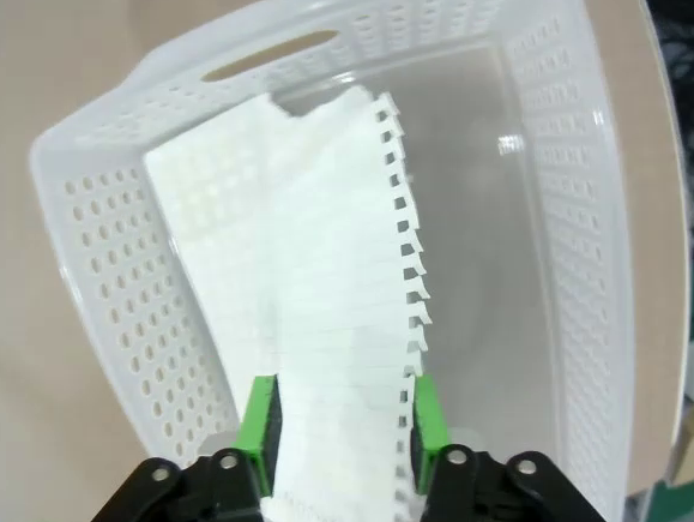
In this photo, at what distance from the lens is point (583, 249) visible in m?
0.16

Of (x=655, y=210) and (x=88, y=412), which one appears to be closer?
(x=655, y=210)

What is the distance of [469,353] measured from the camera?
21.9 centimetres

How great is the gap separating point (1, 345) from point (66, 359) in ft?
0.27

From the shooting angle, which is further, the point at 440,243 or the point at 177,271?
the point at 177,271

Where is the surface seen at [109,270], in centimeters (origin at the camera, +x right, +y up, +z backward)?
(-10.6, -0.3, -17.5)

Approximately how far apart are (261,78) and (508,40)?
11.1 cm

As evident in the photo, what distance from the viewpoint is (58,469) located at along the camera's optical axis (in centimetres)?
30.0

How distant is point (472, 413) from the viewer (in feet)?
0.75

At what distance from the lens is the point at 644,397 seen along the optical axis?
8.64 inches

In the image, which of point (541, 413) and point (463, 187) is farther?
point (541, 413)

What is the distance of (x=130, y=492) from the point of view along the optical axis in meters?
0.08

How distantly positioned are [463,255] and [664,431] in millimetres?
201

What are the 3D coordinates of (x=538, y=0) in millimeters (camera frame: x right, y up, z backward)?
(64, 89, -119)

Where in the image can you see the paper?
(327, 342)

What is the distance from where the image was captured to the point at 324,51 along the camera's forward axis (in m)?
0.16

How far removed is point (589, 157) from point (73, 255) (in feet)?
0.66

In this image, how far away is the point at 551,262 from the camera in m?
0.20
